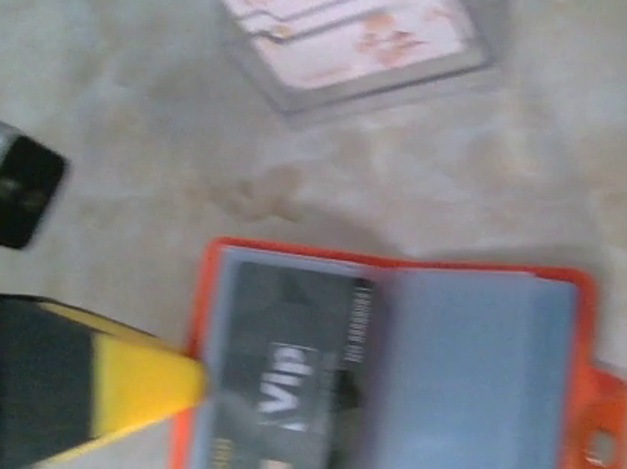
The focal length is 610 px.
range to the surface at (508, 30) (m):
0.224
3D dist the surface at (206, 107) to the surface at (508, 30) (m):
0.165
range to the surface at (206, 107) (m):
0.330
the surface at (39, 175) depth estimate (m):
0.250
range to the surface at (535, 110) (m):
0.212
